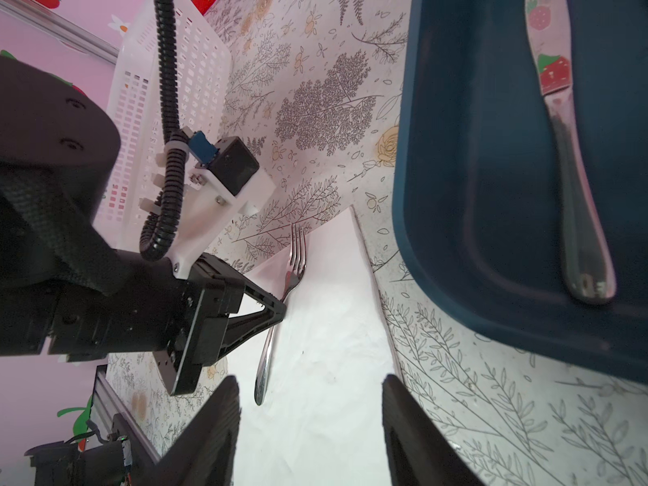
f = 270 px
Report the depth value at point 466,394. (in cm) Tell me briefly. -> Somewhere near 15.6 centimetres.
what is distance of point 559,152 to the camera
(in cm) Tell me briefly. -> Roughly 13.9 centimetres.
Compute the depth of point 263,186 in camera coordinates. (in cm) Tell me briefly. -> About 19.0 centimetres.
